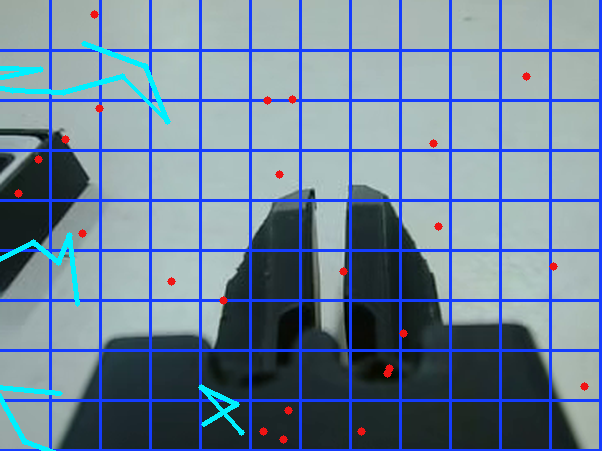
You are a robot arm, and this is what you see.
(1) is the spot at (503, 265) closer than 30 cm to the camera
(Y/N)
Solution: Y
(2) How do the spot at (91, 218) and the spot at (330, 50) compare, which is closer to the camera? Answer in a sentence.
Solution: For the spot at (91, 218) versus the spot at (330, 50), closer to the camera is the spot at (91, 218).
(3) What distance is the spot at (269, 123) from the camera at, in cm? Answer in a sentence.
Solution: Along the camera's viewing axis, the spot at (269, 123) is 18.1 cm out.
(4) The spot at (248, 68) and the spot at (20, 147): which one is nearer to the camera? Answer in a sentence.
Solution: When the spot at (248, 68) and the spot at (20, 147) are compared by distance to the camera, the closer is the spot at (20, 147).
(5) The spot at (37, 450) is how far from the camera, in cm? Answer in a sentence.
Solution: From the lens, the spot at (37, 450) is about 10.7 cm away.
